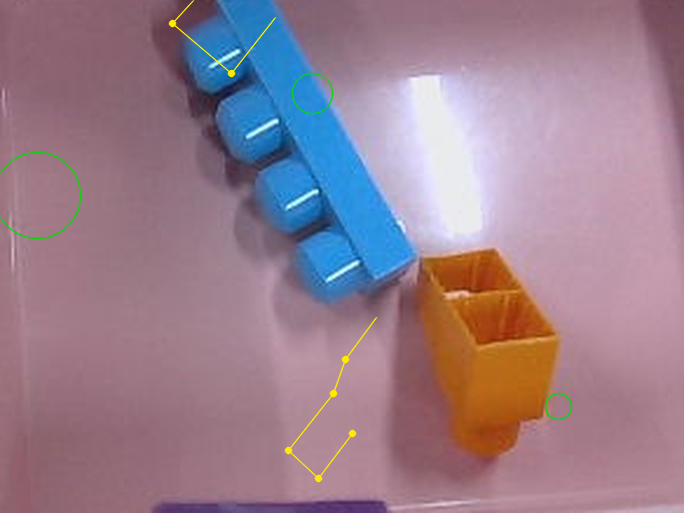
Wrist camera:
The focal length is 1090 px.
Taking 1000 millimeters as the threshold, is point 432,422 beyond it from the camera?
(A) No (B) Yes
A
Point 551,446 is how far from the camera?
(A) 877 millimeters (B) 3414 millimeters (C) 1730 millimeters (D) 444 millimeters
D
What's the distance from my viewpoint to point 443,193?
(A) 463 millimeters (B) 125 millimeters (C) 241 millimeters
A
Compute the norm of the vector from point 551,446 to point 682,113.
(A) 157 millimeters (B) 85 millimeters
A
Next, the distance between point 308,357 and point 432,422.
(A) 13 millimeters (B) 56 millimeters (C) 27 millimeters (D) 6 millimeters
B
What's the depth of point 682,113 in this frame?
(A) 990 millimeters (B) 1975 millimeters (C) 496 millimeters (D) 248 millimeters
C
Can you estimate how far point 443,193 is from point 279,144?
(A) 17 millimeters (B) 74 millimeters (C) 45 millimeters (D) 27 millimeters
B
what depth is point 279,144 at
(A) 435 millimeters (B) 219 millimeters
A
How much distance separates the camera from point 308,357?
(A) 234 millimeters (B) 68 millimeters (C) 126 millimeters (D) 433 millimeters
D
